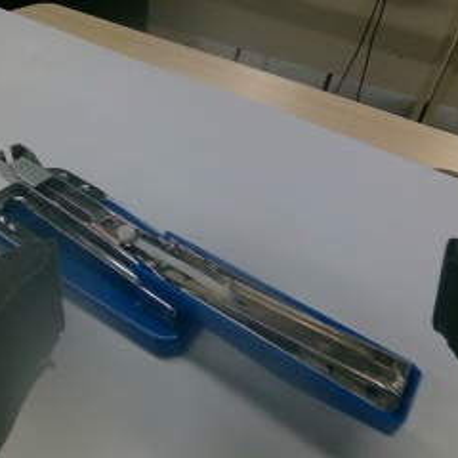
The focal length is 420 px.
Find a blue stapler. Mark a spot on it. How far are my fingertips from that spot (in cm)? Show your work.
Where the fingertips would meet: at (243, 252), depth ≈ 11.2 cm
Blue stapler: at (153, 285), depth ≈ 17.3 cm
Forward = object depth - fingertip depth = 17.3 - 11.2 = 6.1 cm
Right of the fingertips ≈ -3.3 cm
Down from the fingertips ≈ 1.7 cm
Distance = sqrt(forward^2 + right^2 + down^2) = sqrt(6.1^2 + (-3.3)^2 + 1.7^2) = 7.1 cm
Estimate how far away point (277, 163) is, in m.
0.279
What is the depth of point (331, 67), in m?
1.348
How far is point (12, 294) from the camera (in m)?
0.069
